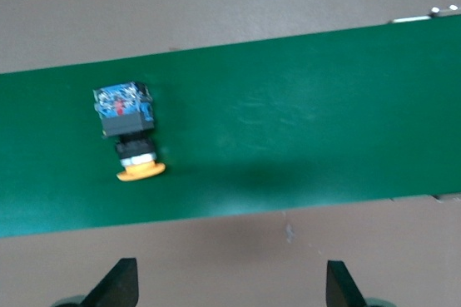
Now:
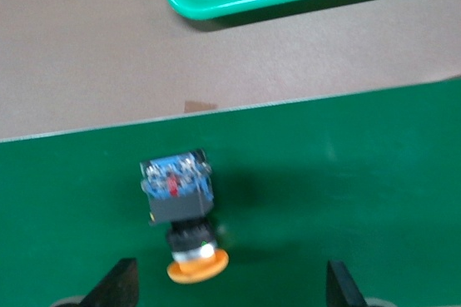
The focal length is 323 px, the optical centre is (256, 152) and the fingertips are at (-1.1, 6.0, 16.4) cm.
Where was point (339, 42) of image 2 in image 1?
[297, 0]
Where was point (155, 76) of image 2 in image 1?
[143, 26]
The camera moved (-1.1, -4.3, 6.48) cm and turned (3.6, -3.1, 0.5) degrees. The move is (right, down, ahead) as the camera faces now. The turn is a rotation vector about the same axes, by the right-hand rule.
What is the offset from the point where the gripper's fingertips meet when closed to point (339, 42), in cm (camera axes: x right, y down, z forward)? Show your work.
In image 1: (297, 0)
Lens distortion: small
With the camera's turn undone = (297, 0) rotated by (-3.6, 3.1, -0.5) degrees = (312, 23)
Shift in x = 312 − 339 = -27 px
Pixels from centre = 312 − 256 = 56 px
Depth = (focal length × move right − pixels from centre × move ahead) / shift = (323 × (-1.1) − 56 × 6.48) / (-27) = (-355.3 − 362.88) / (-27) = -718.18 / (-27) = 26.6 cm
Right of the camera = (x − centre x) × depth / focal length = (339 − 256) × 26.6 / 323 = 6.8 cm
Down from the camera = (y − centre y) × depth / focal length = (42 − 152) × 26.6 / 323 = -9.1 cm
From the fingertips = (right, down, depth) − fingertips = (6.8, -9.1, 26.6) − (-1.1, 6.0, 16.4) = (7.9, -15.1, 10.2) cm
Would closing now pinch that exact spot? no
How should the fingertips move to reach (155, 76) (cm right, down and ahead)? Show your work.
In image 1: (143, 26)
Lens distortion: small, but there's too little parallax to triangulate reliably
Estimated depth ≈ 28.5 cm
Right of the camera = (x − centre x) × depth / focal length = (155 − 256) × 28.5 / 323 = -8.9 cm
Down from the camera = (y − centre y) × depth / focal length = (76 − 152) × 28.5 / 323 = -6.7 cm
From the fingertips = (right, down, depth) − fingertips = (-8.9, -6.7, 28.5) − (-1.1, 6.0, 16.4) = (-7.8, -12.7, 12.1) cm
Would closing now pinch that exact spot? no
